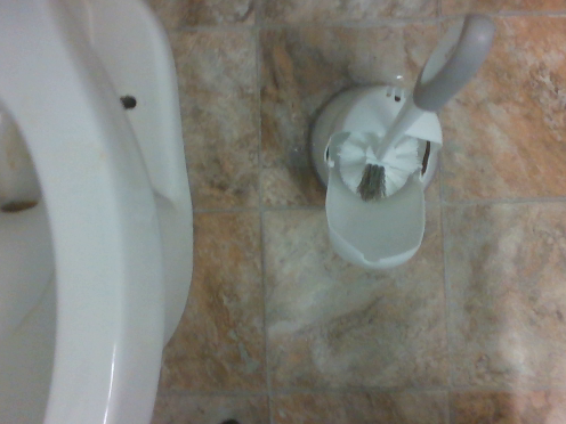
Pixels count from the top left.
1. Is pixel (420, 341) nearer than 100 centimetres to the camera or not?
yes
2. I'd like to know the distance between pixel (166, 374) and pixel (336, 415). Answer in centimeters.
around 19.0 centimetres
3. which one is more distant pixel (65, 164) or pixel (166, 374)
pixel (166, 374)
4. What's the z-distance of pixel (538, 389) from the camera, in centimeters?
around 74.8 centimetres
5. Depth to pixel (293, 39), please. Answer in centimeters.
around 75.3 centimetres
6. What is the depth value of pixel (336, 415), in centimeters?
around 76.0 centimetres
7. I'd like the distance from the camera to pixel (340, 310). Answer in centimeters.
around 75.6 centimetres
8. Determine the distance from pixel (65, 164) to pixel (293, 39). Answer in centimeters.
around 41.8 centimetres
